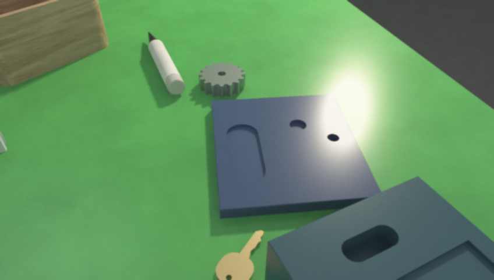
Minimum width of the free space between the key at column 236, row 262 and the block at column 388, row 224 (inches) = 0.3
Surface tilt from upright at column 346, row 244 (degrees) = 0
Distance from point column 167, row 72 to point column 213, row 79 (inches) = 2.0
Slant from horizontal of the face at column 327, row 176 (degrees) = 0
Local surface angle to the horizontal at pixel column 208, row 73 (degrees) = 0
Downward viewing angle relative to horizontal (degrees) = 41
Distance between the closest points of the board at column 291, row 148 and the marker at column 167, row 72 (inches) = 1.6
